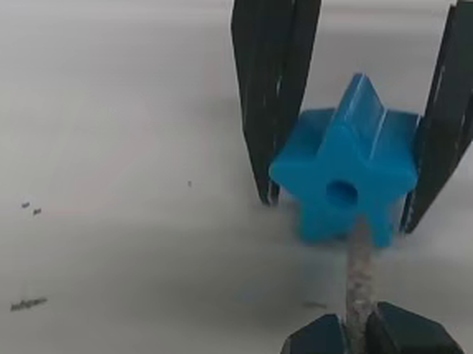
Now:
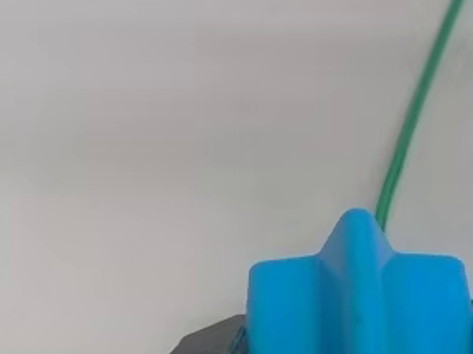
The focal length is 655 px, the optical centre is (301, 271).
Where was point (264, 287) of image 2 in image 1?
moved
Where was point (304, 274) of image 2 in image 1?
moved
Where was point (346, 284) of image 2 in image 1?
moved
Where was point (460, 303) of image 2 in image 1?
moved
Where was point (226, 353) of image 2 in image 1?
on the gripper
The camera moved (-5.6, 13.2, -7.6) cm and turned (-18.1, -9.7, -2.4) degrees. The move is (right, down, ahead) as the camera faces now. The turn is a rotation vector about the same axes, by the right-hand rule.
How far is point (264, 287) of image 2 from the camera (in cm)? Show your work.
In image 1: it moved, so can't triangulate
Estimated depth: about 9.4 cm
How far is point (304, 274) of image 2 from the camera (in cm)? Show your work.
In image 1: it moved, so can't triangulate
Estimated depth: about 9.4 cm
